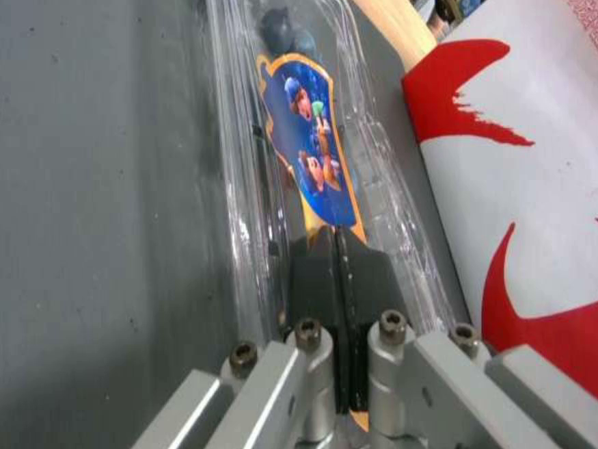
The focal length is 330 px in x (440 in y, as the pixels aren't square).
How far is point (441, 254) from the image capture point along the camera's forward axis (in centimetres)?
27.4

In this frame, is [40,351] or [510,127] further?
[510,127]

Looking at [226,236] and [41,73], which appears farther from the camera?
[226,236]

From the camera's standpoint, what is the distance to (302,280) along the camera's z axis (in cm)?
11.5

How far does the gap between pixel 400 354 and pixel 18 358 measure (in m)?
0.090

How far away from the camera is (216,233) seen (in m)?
0.130

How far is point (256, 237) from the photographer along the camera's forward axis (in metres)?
0.141

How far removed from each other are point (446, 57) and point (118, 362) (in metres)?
0.342

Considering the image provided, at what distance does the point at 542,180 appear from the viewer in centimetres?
23.5

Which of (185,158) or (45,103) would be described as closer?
(45,103)

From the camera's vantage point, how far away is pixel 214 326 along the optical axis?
0.364ft

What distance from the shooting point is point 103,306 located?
3.36 inches

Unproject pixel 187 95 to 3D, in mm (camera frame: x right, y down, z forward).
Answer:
(-44, -39, 133)

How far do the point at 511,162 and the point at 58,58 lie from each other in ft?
0.931

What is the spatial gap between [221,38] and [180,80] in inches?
1.67

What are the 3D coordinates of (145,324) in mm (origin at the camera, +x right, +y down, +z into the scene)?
(-42, 21, 91)

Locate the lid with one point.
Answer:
(314, 150)

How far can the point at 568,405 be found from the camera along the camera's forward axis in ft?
0.219
